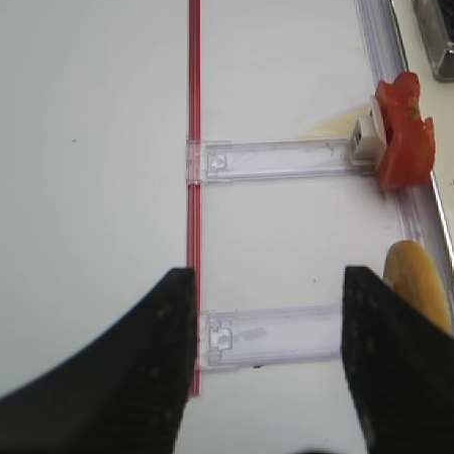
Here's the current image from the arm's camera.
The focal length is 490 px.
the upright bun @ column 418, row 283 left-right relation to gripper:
Right.
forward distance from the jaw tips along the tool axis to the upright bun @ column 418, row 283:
13.2 cm.
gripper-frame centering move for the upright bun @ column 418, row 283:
8.3 cm right; 7.9 cm down.
